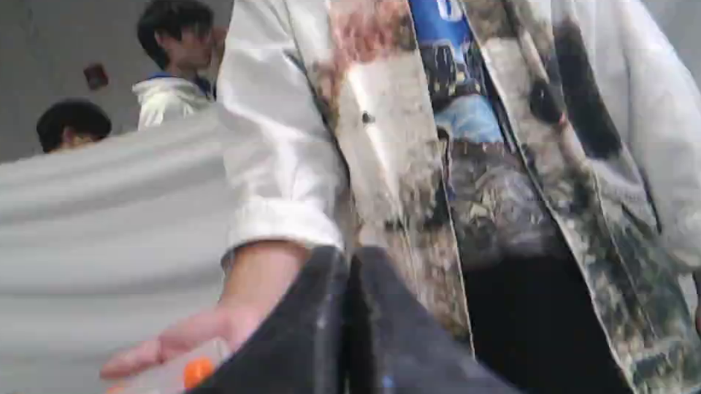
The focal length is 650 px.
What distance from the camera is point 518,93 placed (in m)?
0.579

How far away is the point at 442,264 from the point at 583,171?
0.486ft

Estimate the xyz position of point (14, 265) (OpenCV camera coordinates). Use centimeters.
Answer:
(-50.8, 10.3, 99.4)

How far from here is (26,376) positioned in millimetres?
986

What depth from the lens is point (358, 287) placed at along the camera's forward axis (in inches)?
3.96

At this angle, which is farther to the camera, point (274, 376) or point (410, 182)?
point (410, 182)

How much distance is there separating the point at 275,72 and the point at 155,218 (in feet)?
1.468

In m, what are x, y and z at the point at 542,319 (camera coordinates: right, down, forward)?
(0.164, 0.105, 0.572)

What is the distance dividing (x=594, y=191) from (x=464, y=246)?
122 millimetres

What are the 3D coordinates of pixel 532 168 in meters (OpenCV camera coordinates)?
(0.161, -0.025, 0.582)

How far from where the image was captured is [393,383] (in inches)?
2.86

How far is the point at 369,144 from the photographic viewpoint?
58.8cm

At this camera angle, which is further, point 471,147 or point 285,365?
point 471,147

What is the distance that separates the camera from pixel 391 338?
8.4 cm

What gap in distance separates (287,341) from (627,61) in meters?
0.610

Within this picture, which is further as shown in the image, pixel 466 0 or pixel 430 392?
pixel 466 0

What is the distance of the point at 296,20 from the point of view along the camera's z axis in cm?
61.6

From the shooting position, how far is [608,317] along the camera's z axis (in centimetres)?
56.4

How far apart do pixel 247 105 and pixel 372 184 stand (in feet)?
0.476

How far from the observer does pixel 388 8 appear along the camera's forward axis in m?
0.589

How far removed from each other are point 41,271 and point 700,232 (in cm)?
87.3
